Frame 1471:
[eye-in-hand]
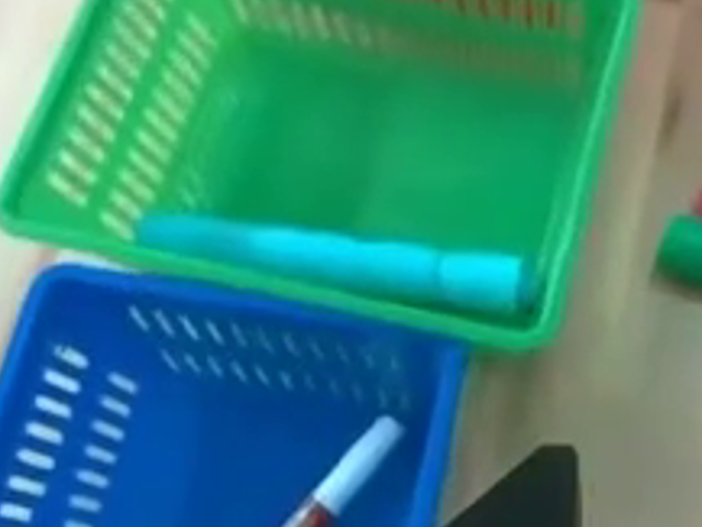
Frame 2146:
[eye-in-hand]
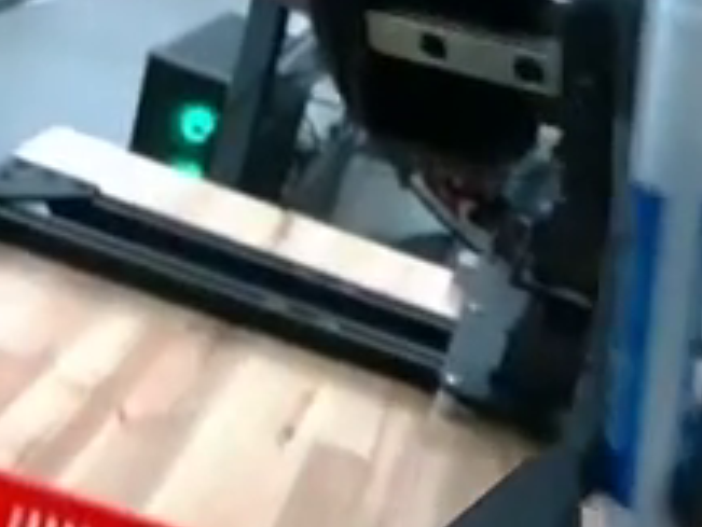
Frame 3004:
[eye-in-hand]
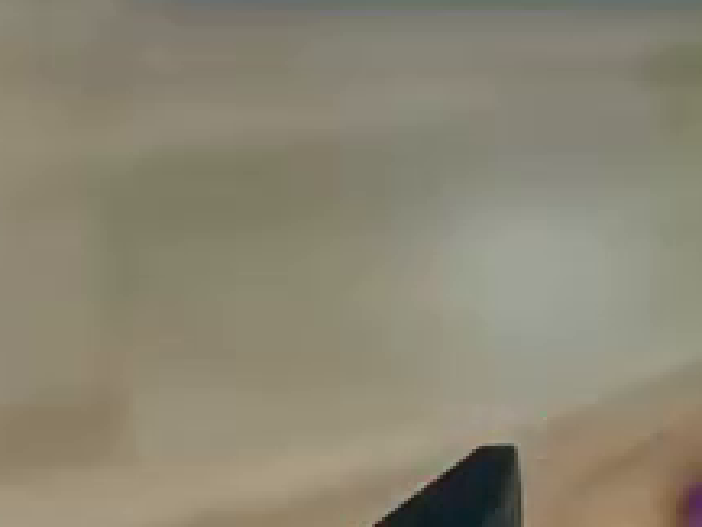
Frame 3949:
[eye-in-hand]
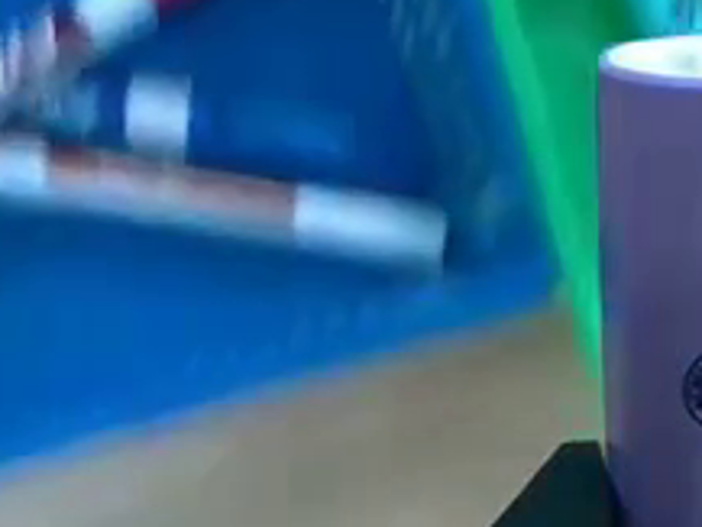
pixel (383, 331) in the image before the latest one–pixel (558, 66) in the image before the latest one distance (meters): 0.066
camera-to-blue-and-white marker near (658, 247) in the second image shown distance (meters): 0.112
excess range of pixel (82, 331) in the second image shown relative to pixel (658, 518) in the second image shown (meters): 0.529
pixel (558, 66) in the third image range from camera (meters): 0.217
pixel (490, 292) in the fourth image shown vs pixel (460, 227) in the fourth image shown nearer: pixel (490, 292) in the fourth image shown
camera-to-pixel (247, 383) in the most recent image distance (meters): 0.179
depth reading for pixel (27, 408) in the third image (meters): 0.198
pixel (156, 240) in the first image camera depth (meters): 0.336
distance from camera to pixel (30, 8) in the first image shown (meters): 0.406
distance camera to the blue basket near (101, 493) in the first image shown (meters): 0.318
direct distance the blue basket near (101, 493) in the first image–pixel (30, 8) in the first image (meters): 0.181
